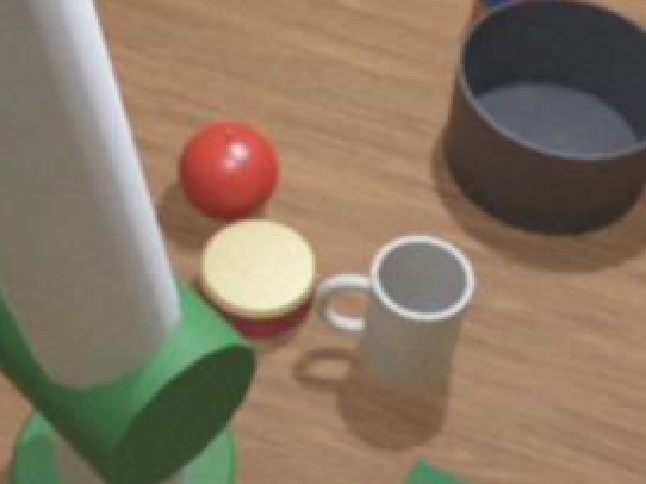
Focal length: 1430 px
**Camera distance of the can at (258, 277) (mm)?**
1007 mm

**By what amount is the point at (141, 89) deeper than the mug at (394, 332) (mm)?**
203 mm

**How far is the mug at (394, 332) away from the can at (258, 277) (mm)?**
113 mm

**Roughly how far is the point at (141, 89) from the point at (129, 79) in the actual scene (mm)?**
14 mm

**I'm trying to figure out if the point at (144, 251) or the point at (415, 303) is closer to the camera. Which?**
the point at (144, 251)

**dist the point at (222, 275) to the point at (415, 303) (mm)?**
140 mm

**What's the camera's distance to the point at (222, 275) (mm)?**
1006 mm

**Of the point at (508, 84) and the point at (232, 370), is the latter farther from the camera? Yes or no?**
no

